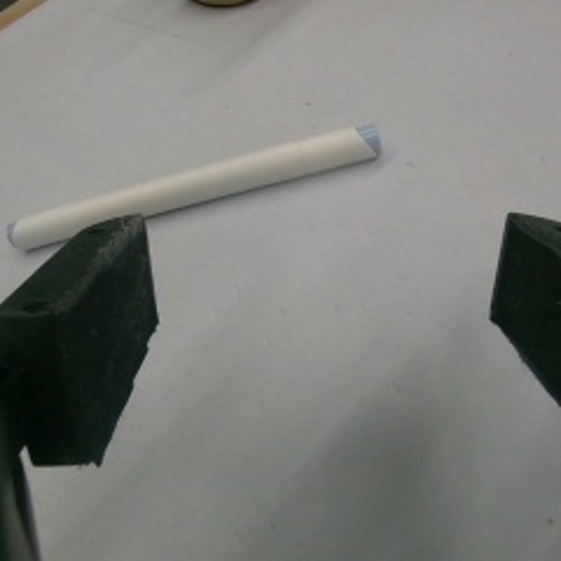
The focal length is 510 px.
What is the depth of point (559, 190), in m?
0.157
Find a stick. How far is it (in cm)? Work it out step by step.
Pixel: (192, 190)
Opposite edges: (11, 236), (377, 139)
Apparent size = sqrt((377 - 11)**2 + (236 - 139)**2) = 379 px
True size ~ 14.2 cm
Depth = focal length * true size / apparent size = 510 * 14.2 / 379 = 19.1 cm
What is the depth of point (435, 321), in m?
0.141
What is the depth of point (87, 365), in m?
0.078
